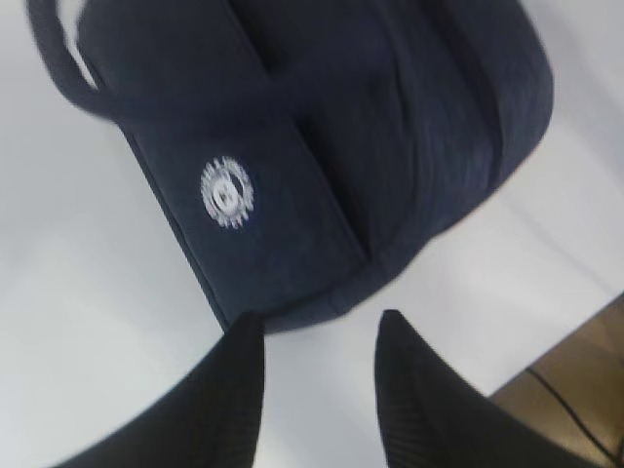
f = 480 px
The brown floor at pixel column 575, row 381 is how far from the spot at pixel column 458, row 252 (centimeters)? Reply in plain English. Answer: Looks like 13.7 cm.
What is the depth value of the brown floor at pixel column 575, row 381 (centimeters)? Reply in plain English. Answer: The depth is 38.2 cm.
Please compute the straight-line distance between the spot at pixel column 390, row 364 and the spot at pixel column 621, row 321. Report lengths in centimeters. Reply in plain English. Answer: The distance is about 39.2 cm.
